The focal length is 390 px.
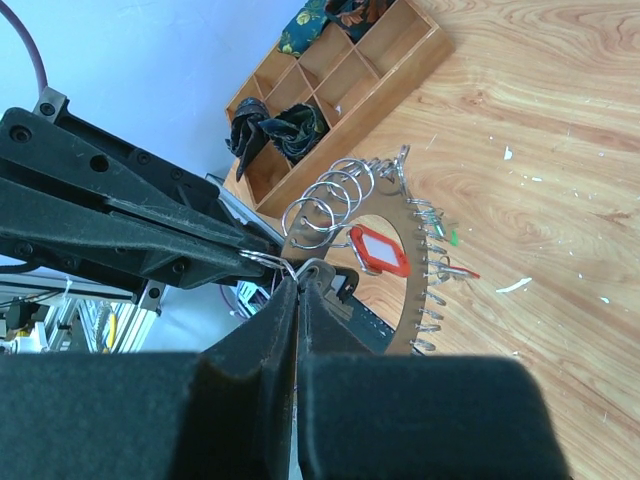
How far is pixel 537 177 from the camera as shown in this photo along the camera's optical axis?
1.239 feet

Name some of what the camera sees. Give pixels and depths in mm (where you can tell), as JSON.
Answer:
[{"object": "red-tagged key", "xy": [380, 250]}, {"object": "small silvery key", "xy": [318, 268], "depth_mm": 165}]

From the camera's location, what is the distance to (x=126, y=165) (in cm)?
19.0

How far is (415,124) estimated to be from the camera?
490 millimetres

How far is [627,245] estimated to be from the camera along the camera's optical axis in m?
0.318

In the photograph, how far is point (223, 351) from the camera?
0.079 m

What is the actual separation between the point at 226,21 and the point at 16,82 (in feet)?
1.144

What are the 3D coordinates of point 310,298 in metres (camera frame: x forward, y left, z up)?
(0.119, 0.002, -0.019)

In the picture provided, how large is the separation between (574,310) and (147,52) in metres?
0.707

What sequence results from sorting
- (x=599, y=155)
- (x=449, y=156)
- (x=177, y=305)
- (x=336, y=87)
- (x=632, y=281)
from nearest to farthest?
(x=632, y=281)
(x=599, y=155)
(x=449, y=156)
(x=336, y=87)
(x=177, y=305)

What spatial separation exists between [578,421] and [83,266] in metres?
0.376

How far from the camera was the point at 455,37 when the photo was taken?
479 millimetres

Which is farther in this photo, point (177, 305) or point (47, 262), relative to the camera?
point (177, 305)

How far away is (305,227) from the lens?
17.1 cm

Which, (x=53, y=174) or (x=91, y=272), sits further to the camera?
(x=91, y=272)

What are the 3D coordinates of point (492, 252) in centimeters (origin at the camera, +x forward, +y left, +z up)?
(39.0, -17.7, -1.5)

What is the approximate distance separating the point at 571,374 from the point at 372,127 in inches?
14.33

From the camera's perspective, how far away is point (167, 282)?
0.201 m
